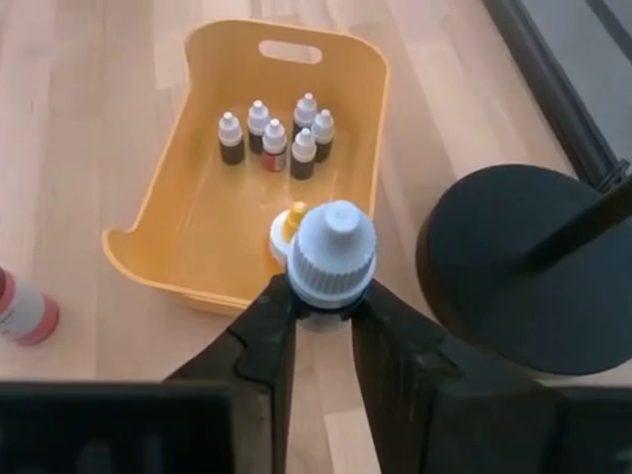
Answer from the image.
Is the spot at pixel x=169, y=61 at a shallower depth than the white-capped bottle at x=327, y=254? Reply YES or NO.
NO
i need the depth for the spot at pixel x=429, y=429
64mm
Depth reading at the spot at pixel x=231, y=245?
308mm
